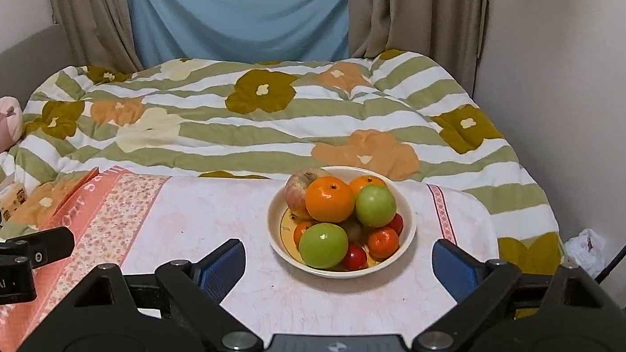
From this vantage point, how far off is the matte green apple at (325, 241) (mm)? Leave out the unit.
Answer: 363
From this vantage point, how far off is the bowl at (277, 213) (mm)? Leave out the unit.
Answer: 455
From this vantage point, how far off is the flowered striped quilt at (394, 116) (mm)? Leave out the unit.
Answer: 994
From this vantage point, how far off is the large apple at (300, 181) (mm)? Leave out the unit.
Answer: 433
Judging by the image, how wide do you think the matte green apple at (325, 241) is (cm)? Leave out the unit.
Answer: 5.6
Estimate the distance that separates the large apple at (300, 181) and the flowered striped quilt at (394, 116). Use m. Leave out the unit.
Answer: 0.629
